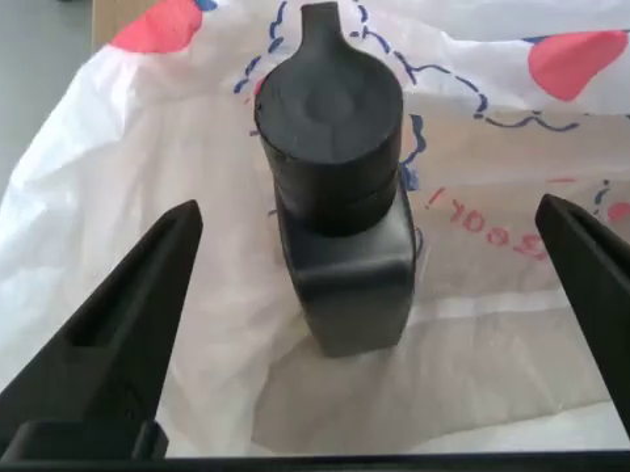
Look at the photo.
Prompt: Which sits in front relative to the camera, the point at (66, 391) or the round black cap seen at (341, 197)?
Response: The nearer one is the point at (66, 391).

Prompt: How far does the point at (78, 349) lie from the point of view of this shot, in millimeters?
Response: Around 74 millimeters.

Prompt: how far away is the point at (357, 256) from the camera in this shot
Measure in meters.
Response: Around 0.113 meters.

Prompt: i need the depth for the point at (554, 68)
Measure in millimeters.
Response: 120 millimeters, roughly.

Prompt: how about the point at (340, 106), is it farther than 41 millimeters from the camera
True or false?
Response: true

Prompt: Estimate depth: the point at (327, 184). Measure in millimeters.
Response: Estimated at 93 millimeters.

